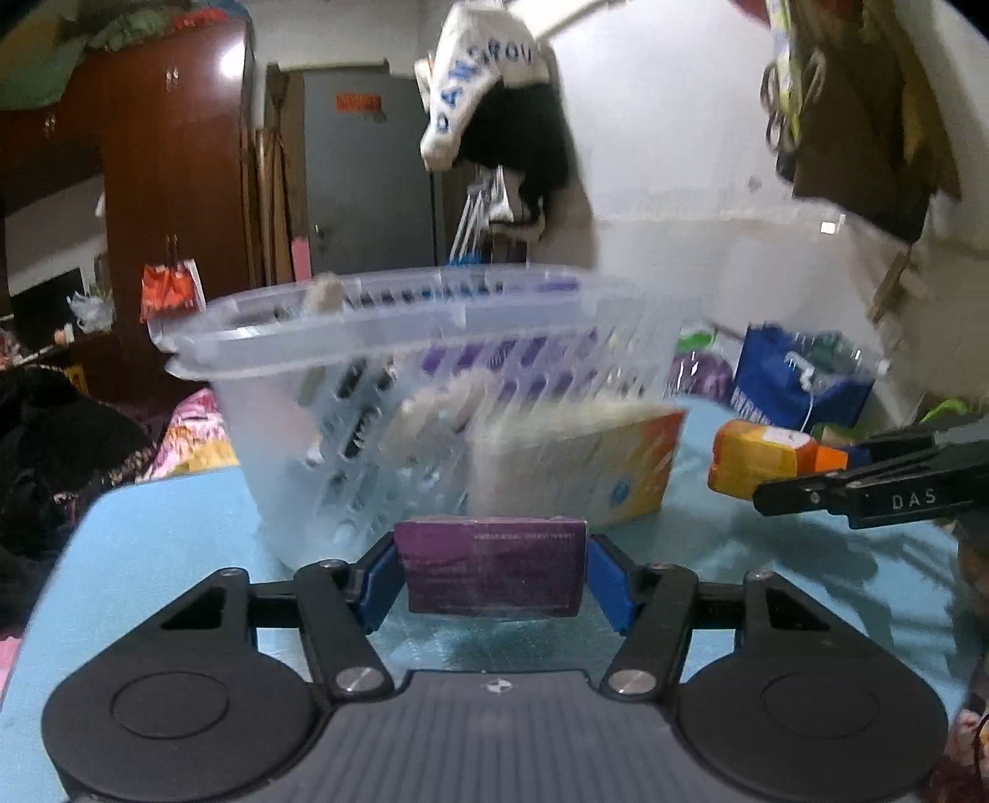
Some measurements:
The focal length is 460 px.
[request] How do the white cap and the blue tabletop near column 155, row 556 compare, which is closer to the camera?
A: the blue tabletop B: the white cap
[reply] A
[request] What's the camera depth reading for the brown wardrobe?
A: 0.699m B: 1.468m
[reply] B
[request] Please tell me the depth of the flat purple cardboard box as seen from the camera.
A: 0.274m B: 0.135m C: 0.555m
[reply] B
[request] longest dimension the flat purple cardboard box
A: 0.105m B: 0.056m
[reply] B
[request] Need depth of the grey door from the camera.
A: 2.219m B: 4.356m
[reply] A
